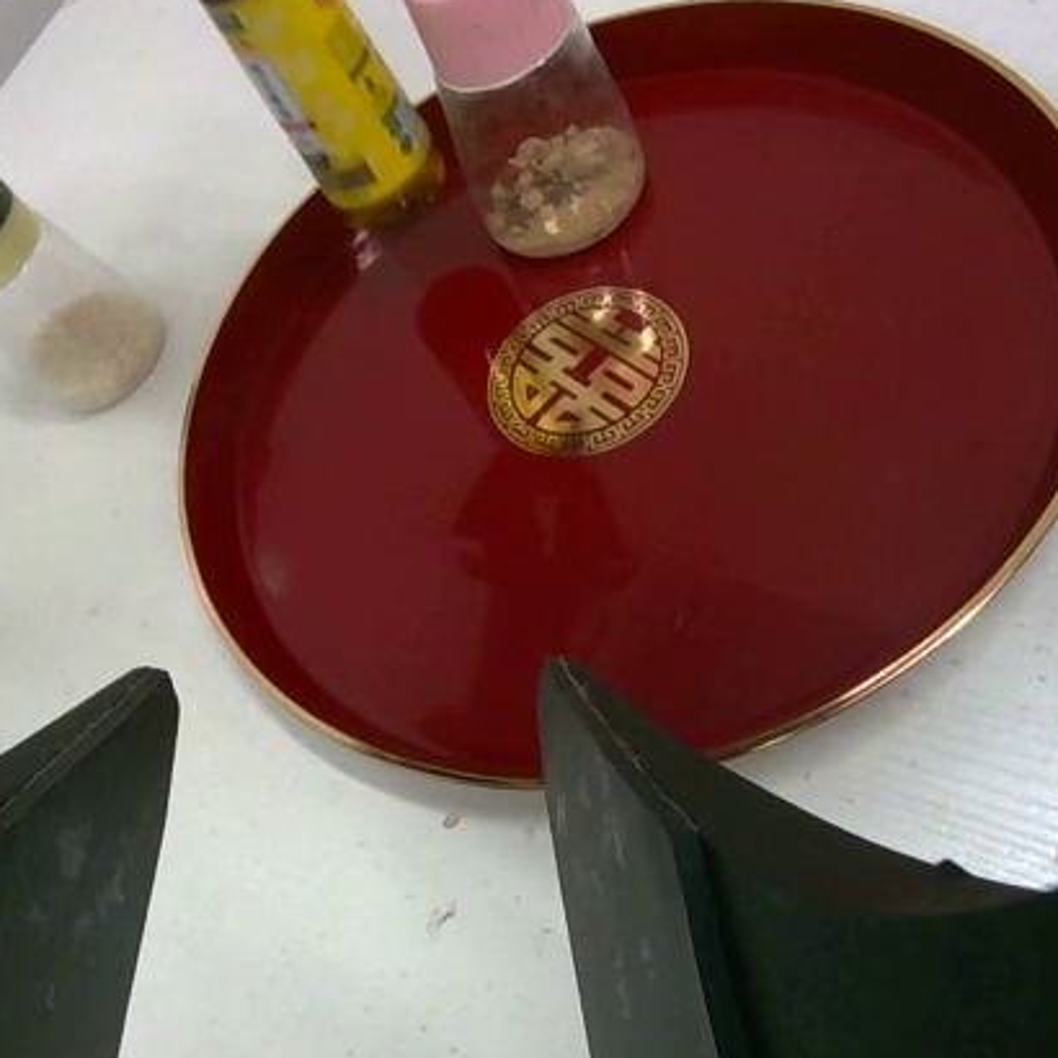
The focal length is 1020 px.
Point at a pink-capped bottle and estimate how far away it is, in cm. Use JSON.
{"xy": [519, 94], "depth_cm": 32.1}
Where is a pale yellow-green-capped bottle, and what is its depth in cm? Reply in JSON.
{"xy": [37, 287], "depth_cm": 40.9}
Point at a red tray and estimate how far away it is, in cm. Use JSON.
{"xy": [1005, 571], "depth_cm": 24.0}
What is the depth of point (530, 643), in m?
0.308
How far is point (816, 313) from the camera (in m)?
0.318
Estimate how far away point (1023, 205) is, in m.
0.302
